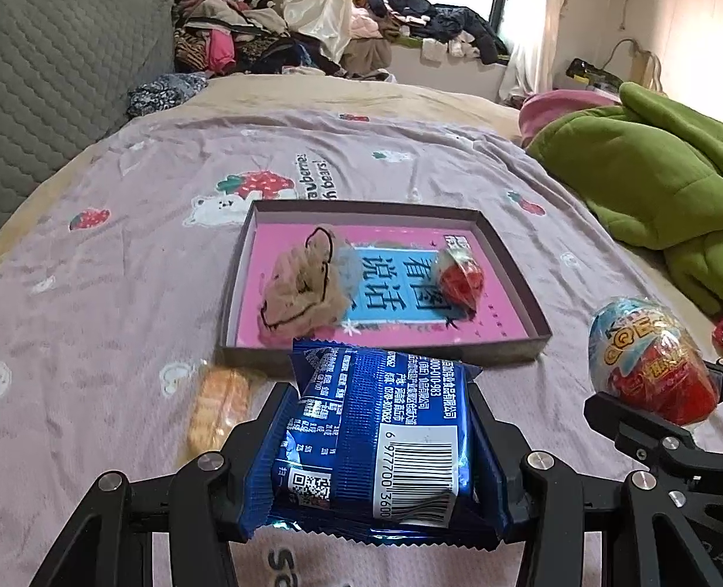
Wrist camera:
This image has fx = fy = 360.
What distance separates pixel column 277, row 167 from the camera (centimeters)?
That's 55.7 centimeters.
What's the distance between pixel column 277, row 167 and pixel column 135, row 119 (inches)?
That's roughly 29.0 inches.
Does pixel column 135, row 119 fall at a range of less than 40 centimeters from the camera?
No
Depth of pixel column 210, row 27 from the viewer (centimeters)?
It's roughly 124.7 centimeters from the lens.
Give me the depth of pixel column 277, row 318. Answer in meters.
About 0.300 meters.
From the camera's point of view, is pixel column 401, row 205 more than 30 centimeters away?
Yes
